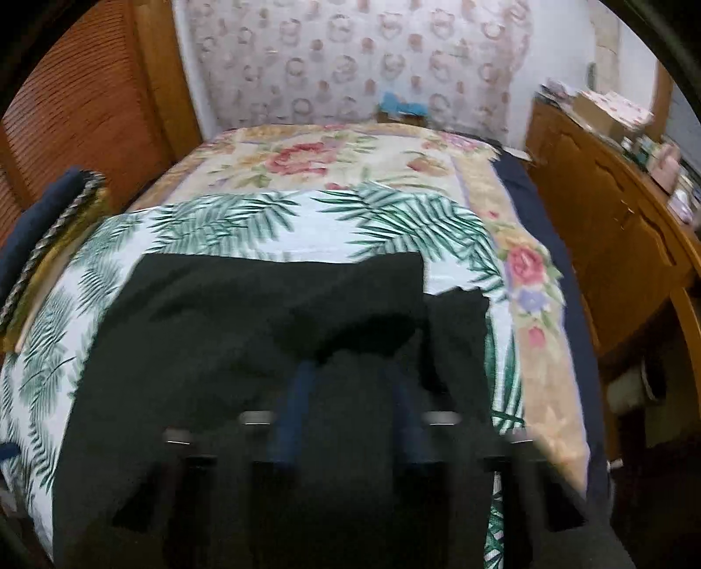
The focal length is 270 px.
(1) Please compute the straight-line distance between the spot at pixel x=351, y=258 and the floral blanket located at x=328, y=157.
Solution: About 801 mm, straight-line.
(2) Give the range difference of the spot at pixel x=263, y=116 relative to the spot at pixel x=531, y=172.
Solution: About 247 mm further away.
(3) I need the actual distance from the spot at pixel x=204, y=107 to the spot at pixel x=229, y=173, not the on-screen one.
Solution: 1429 mm or so.
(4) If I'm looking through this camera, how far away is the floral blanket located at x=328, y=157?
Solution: Close to 841 mm.
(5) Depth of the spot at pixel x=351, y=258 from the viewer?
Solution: Approximately 187 mm.
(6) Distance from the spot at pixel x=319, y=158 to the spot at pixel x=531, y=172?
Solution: About 1361 mm, straight-line.
